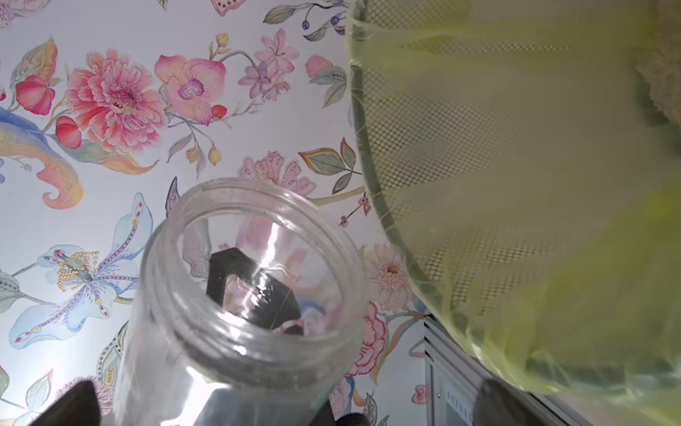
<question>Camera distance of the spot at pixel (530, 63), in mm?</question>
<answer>295 mm</answer>
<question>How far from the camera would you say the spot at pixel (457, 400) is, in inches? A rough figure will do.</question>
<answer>29 in</answer>
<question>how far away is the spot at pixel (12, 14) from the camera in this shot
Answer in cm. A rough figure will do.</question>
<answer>41 cm</answer>
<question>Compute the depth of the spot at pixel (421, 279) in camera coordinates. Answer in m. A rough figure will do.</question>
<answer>0.25 m</answer>
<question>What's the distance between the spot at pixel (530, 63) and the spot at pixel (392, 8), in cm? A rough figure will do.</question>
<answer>12 cm</answer>
